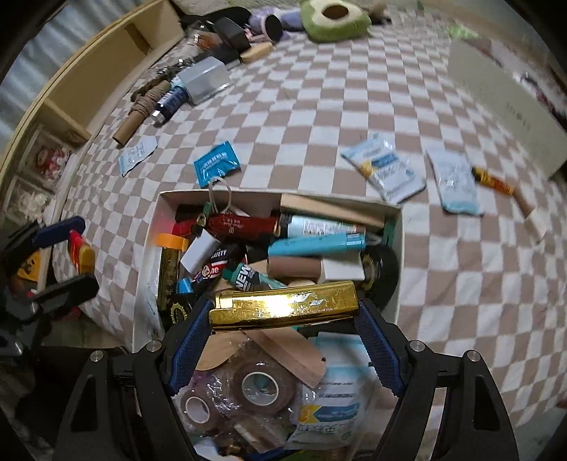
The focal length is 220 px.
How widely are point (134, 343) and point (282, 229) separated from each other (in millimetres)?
231

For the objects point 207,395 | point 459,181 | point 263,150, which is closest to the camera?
point 207,395

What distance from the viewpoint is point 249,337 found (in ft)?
0.556

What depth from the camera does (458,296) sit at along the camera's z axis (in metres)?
0.175

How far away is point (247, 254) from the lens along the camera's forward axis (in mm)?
207

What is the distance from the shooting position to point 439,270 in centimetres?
19.0

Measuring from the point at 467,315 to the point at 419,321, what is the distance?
64 millimetres

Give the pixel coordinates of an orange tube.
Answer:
(493, 181)

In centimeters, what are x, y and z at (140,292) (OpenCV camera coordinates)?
(-17.7, 5.9, 22.0)

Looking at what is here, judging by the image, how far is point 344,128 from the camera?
27.1 centimetres

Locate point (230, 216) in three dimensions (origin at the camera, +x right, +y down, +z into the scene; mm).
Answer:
(-54, -27, 211)

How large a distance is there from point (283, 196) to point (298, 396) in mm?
171

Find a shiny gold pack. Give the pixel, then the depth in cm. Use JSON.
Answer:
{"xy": [284, 305], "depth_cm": 10.6}

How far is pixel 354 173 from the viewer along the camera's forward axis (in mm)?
245

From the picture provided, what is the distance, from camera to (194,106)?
38.3 centimetres

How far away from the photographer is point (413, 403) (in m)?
0.044

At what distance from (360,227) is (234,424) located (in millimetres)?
217

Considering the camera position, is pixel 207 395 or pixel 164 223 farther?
pixel 164 223

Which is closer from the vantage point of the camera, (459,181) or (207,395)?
(207,395)
